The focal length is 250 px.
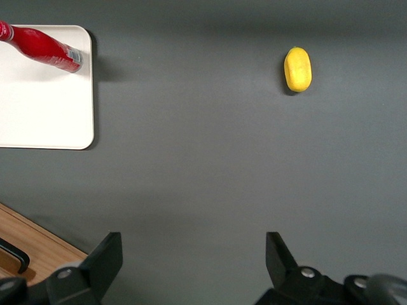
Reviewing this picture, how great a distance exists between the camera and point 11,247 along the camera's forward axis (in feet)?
1.49

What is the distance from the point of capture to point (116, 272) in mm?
130

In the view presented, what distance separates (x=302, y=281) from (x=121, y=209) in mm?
527

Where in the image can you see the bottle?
(43, 46)

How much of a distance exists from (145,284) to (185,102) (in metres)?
0.44

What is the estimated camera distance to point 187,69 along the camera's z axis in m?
0.52

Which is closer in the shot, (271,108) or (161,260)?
(271,108)

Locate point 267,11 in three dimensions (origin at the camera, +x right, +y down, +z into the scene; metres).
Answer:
(0.126, -0.288, 0.496)

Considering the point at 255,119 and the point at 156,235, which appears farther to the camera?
the point at 156,235

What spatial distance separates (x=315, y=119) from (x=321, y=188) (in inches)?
6.01

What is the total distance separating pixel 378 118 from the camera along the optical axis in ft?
1.69

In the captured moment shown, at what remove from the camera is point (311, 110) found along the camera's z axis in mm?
517

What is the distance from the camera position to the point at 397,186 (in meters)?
0.53

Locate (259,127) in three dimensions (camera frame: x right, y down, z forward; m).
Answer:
(0.114, -0.054, 0.524)

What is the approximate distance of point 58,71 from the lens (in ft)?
1.72

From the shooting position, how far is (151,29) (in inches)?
19.98

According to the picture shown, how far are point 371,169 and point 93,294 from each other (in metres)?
0.60

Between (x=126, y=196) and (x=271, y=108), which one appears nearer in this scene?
(x=271, y=108)

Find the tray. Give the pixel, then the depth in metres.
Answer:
(45, 107), 0.533 metres
